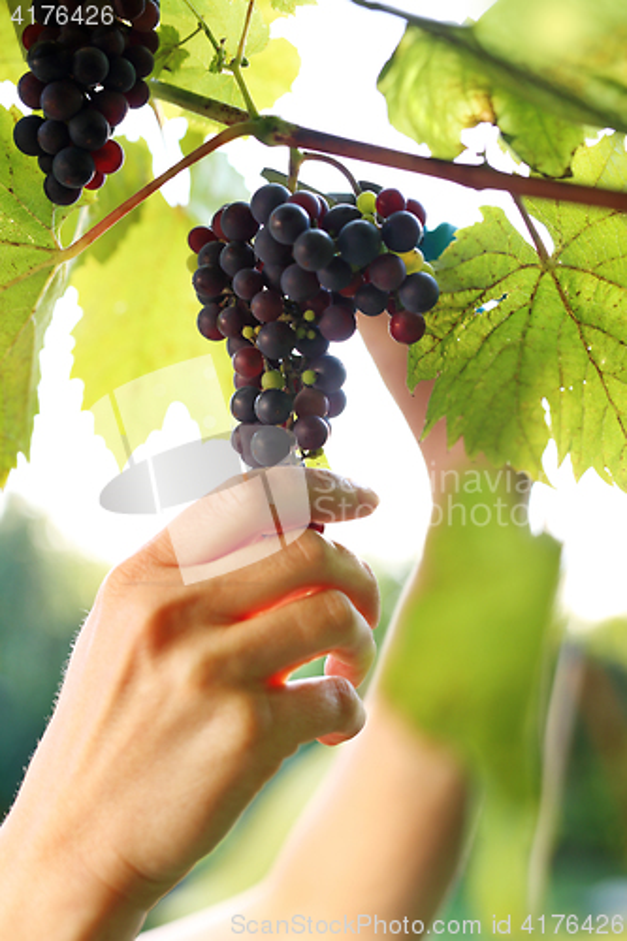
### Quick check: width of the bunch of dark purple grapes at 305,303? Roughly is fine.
8 centimeters.

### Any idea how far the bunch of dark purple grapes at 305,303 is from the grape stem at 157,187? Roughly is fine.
6 centimeters.

